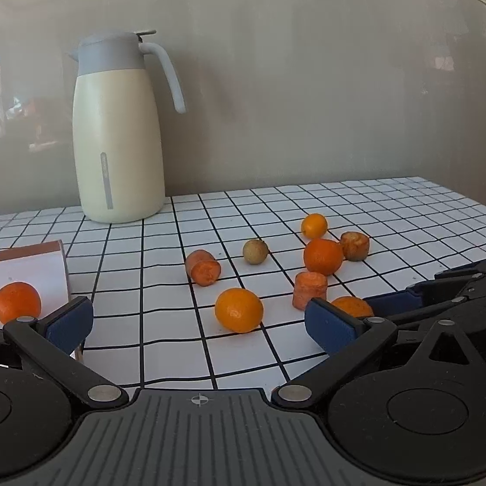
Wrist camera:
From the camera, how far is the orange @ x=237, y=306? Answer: about 22.9 centimeters
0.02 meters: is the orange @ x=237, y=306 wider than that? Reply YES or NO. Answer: YES
